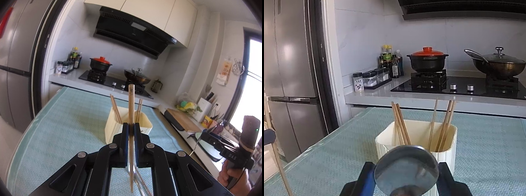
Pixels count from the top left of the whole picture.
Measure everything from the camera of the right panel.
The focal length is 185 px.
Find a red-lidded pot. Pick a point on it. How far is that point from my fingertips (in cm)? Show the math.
Where the fingertips would meet: at (406, 168), depth ~ 12.9 cm
Red-lidded pot: at (428, 58), depth ~ 99.4 cm
Forward = object depth - fingertip depth = 99.4 - 12.9 = 86.5 cm
Right of the fingertips ~ 12.9 cm
Down from the fingertips ~ -36.7 cm
Distance = sqrt(forward**2 + right**2 + down**2) = sqrt(86.5**2 + 12.9**2 + (-36.7)**2) = 94.8 cm
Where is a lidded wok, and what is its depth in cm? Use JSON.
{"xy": [500, 63], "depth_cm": 79.8}
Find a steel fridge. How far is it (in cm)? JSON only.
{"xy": [287, 45], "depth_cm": 99.1}
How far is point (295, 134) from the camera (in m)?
1.324
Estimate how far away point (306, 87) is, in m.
1.044
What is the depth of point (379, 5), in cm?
121.9
